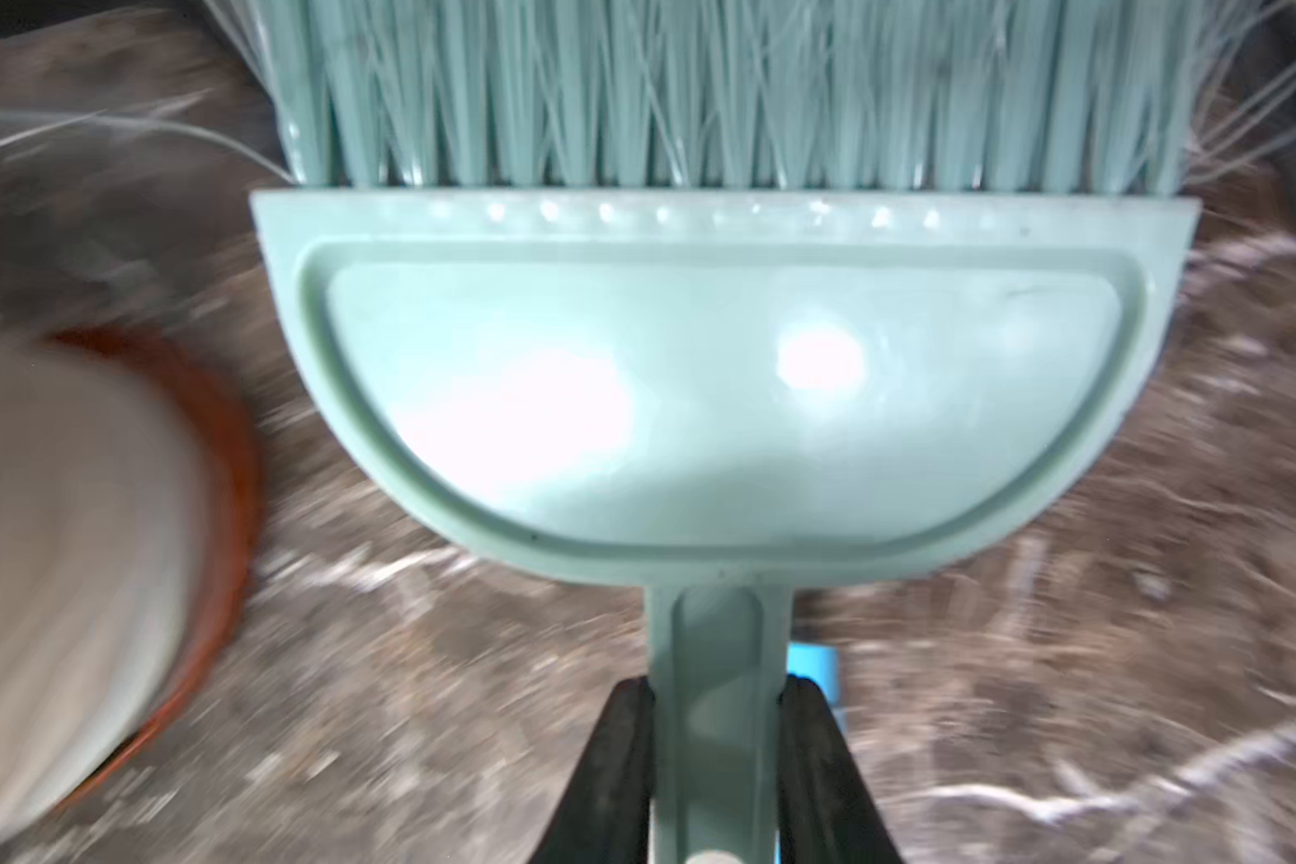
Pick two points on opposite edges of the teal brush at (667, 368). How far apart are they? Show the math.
Physical size ≈ 11.6 cm
Edge pixels: (299, 368), (1150, 368)
Size in the image = 1150 - 299 = 851 px
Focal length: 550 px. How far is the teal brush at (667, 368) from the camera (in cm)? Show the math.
Distance from the camera = focal length · physical size / size in the image = 550 · 11.6 / 851 = 7.5 cm
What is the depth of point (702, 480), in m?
0.078
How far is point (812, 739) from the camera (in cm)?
7.5
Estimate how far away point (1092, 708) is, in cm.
22.0
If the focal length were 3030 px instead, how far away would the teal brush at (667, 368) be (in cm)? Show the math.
Distance from the camera = focal length · physical size / size in the image = 3030 · 11.6 / 851 = 41.3 cm
